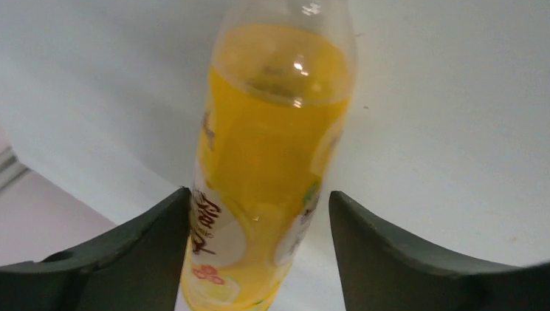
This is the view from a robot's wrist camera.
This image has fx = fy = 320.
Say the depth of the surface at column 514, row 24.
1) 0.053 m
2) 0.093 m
2
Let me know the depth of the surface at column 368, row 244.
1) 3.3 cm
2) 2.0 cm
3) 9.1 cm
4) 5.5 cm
3
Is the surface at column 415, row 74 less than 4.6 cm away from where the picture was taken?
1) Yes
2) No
2
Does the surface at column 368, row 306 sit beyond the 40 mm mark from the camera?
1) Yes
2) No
1
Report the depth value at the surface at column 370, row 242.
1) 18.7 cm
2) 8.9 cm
2
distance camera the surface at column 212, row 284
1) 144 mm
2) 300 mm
1
